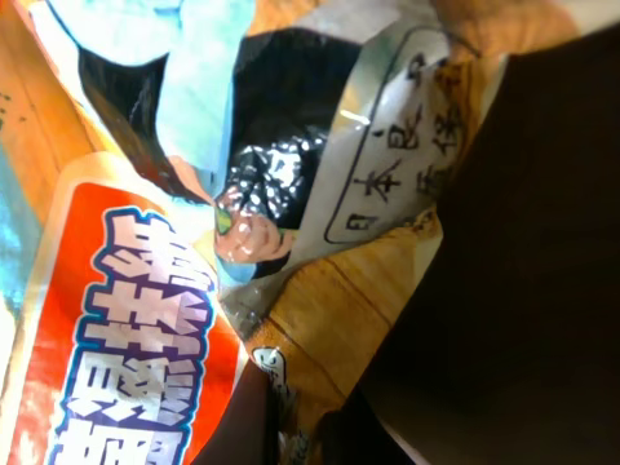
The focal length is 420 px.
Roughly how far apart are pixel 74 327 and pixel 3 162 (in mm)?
36

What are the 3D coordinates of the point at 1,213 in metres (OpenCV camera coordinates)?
(-0.059, -0.004, 0.077)

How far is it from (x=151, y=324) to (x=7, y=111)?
5.0 centimetres

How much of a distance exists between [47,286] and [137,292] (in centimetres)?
1.8

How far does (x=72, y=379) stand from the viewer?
0.287 feet

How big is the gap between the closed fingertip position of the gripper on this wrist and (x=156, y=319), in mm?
33

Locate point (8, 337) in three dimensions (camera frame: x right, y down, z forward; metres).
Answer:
(-0.062, 0.022, 0.082)

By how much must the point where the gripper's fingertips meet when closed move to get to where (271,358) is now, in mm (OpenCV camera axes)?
(-2, -11, -17)

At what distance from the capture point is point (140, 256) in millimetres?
86

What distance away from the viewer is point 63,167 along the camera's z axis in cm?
7.8

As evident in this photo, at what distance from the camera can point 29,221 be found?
0.257 feet

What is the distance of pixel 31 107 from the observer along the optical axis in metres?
0.074

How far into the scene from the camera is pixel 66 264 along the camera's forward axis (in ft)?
0.270

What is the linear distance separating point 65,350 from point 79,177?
0.122 feet

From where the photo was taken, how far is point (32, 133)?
7.5cm

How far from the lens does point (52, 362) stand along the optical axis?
0.086 m

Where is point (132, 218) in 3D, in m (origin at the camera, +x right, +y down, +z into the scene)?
(-0.036, -0.003, 0.084)

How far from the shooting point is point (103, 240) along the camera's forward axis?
8.3cm

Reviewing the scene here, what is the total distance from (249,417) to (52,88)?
6.8cm
